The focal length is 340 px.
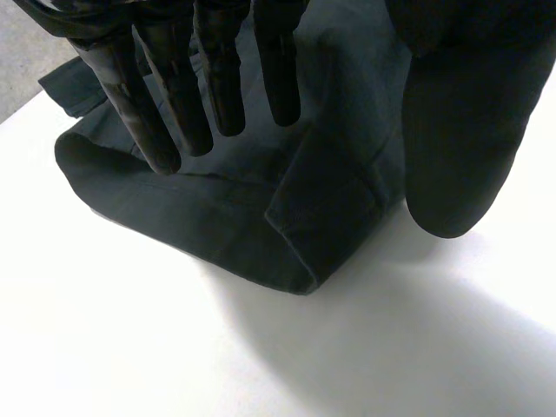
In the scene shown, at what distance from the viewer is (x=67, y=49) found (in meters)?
0.679

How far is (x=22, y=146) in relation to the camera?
21.75 inches

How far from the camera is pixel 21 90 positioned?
0.657 meters

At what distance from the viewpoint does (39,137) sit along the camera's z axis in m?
0.546

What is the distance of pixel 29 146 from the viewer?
541 mm

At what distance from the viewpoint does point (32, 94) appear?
0.668m

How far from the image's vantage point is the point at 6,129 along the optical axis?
0.620 metres
